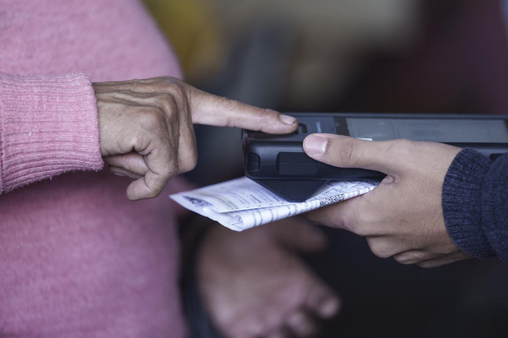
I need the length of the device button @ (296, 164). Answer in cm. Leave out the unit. 2.9
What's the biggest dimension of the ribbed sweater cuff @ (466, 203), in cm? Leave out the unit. 7.2
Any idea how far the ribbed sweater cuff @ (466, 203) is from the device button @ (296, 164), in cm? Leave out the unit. 11.9
